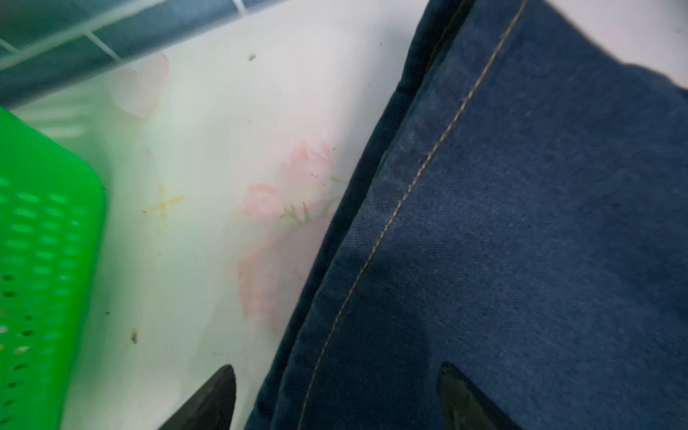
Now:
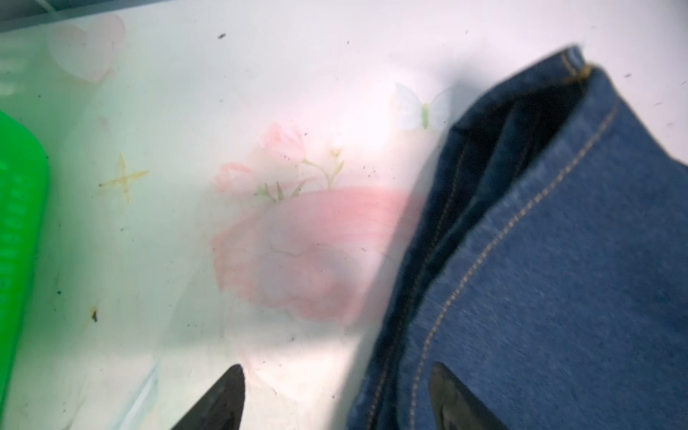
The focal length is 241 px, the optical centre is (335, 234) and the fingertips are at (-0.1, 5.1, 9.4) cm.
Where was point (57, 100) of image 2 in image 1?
[114, 136]
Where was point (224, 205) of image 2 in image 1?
[250, 228]
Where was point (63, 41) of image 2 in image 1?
[120, 83]
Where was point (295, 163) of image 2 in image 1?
[322, 181]
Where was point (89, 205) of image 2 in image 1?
[134, 231]
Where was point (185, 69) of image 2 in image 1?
[218, 95]
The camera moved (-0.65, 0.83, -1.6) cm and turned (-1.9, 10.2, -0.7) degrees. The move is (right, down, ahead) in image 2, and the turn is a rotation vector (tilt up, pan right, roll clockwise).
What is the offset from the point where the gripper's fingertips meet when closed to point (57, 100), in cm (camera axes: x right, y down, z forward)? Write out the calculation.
In image 1: (114, 136)
Lens distortion: small
Corrected for the turn = (114, 136) rotated by (1.9, -10.2, 0.7) degrees = (15, 100)
Parallax in x = 15 − 57 = -42 px
Pixels from centre = 15 − 335 = -320 px
Depth = (focal length × move right − pixels from centre × move ahead) ÷ parallax = (241 × (-0.65) − (-320) × (-1.6)) ÷ (-42) = (-156.65 − 512) ÷ (-42) = -668.65 ÷ (-42) = 15.9 cm
Right of the camera ≈ -18.2 cm
Down from the camera ≈ -8.4 cm
Offset = (right, down, depth) − fingertips = (-18.2, -8.4, 15.9) − (-0.1, 5.1, 9.4) = (-18.1, -13.5, 6.5) cm
Would the fingertips close on that exact spot? no
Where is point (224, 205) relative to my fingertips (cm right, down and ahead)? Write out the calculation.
In image 1: (250, 228)
Lens distortion: small
Corrected for the turn = (250, 228) rotated by (1.9, -10.2, 0.7) degrees = (198, 218)
Parallax in x = 198 − 224 = -26 px
Pixels from centre = 198 − 335 = -137 px
Depth = (focal length × move right − pixels from centre × move ahead) ÷ parallax = (241 × (-0.65) − (-137) × (-1.6)) ÷ (-26) = (-156.65 − 219.2) ÷ (-26) = -375.85 ÷ (-26) = 14.5 cm
Right of the camera = (x − centre x) × depth ÷ focal length = (224 − 335) × 14.5 ÷ 241 = -6.7 cm
Down from the camera = (y − centre y) × depth ÷ focal length = (205 − 234) × 14.5 ÷ 241 = -1.7 cm
Offset = (right, down, depth) − fingertips = (-6.7, -1.7, 14.5) − (-0.1, 5.1, 9.4) = (-6.6, -6.8, 5.1) cm
Would the fingertips close on that exact spot? no
